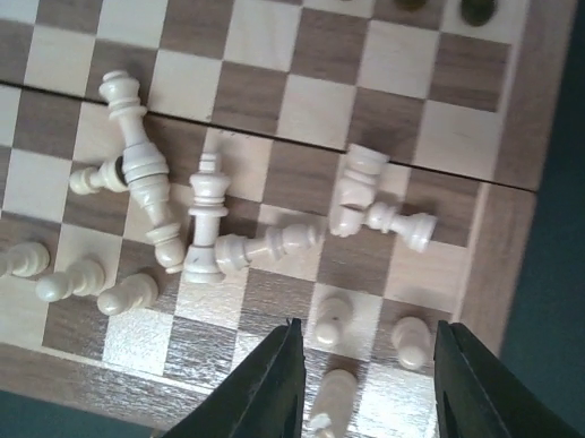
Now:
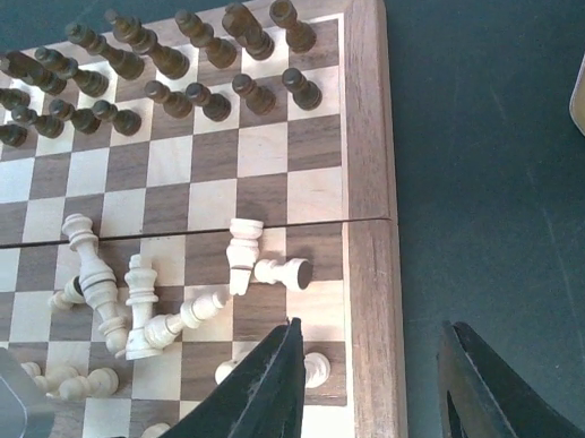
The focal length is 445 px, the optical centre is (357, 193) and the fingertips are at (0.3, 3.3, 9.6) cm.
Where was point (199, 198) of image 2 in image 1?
[299, 98]
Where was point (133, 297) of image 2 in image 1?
[201, 207]
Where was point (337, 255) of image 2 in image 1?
[466, 218]
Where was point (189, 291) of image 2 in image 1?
[268, 212]
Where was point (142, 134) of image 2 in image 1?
out of view
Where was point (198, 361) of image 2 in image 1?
[267, 295]
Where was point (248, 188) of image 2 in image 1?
[369, 104]
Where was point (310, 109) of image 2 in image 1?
[473, 25]
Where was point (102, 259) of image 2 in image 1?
[153, 143]
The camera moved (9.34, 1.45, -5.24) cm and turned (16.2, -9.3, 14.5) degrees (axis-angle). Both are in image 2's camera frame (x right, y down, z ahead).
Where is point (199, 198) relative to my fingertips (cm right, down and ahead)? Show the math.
Same point in image 1: (299, 98)
Lens distortion: small
Without the rotation = (299, 98) rotated by (-16.2, 9.3, -14.5) degrees = (366, 233)
Shift in x = 366 − 199 = 167 px
Pixels from centre = 366 − 357 = 9 px
Depth = (focal length × move right − pixels from centre × move ahead) ÷ shift = (445 × 9.34 − 9 × (-5.24)) ÷ 167 = (4156.3 − (-47.16)) ÷ 167 = 4203.46 ÷ 167 = 25.2 cm
Right of the camera = (x − centre x) × depth ÷ focal length = (199 − 357) × 25.2 ÷ 445 = -8.9 cm
Down from the camera = (y − centre y) × depth ÷ focal length = (198 − 193) × 25.2 ÷ 445 = 0.3 cm
From the fingertips = (right, down, depth) − fingertips = (-8.9, 0.3, 25.2) − (0.3, 3.3, 9.6) = (-9.2, -3.0, 15.6) cm
Between the fingers? no
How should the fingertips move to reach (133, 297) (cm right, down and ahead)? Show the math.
Same point in image 1: (201, 207)
Lens distortion: small
Without the rotation = (201, 207) rotated by (-16.2, 9.3, -14.5) degrees = (296, 364)
Shift in x = 296 − 133 = 163 px
Pixels from centre = 296 − 357 = -61 px
Depth = (focal length × move right − pixels from centre × move ahead) ÷ shift = (445 × 9.34 − (-61) × (-5.24)) ÷ 163 = (4156.3 − 319.64) ÷ 163 = 3836.66 ÷ 163 = 23.5 cm
Right of the camera = (x − centre x) × depth ÷ focal length = (133 − 357) × 23.5 ÷ 445 = -11.8 cm
Down from the camera = (y − centre y) × depth ÷ focal length = (297 − 193) × 23.5 ÷ 445 = 5.5 cm
From the fingertips = (right, down, depth) − fingertips = (-11.8, 5.5, 23.5) − (0.3, 3.3, 9.6) = (-12.1, 2.2, 13.9) cm
Between the fingers? no
